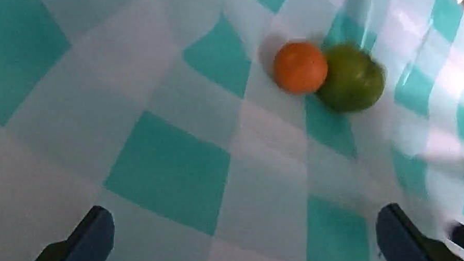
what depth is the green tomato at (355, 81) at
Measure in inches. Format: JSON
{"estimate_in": 10.4}
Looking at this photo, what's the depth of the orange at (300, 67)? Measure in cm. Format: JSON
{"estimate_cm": 25.2}
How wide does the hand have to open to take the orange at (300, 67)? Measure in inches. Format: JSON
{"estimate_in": 1.8}
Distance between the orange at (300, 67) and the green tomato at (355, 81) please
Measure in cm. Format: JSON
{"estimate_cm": 5.3}
